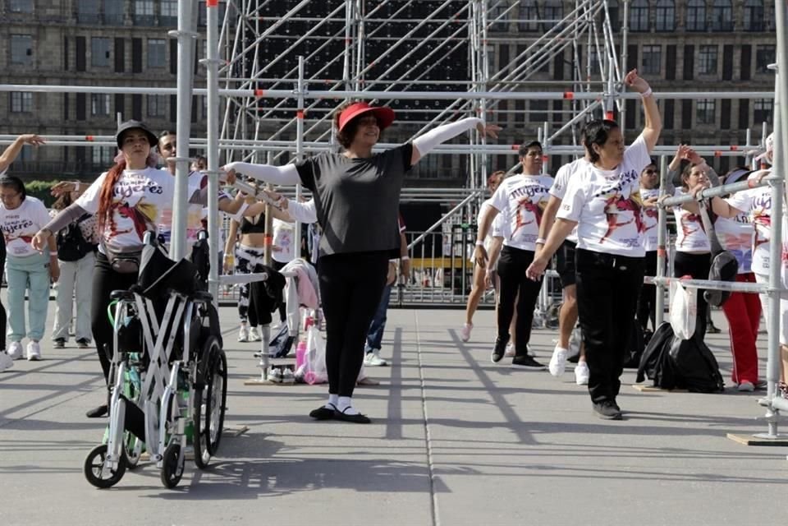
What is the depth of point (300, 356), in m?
9.062
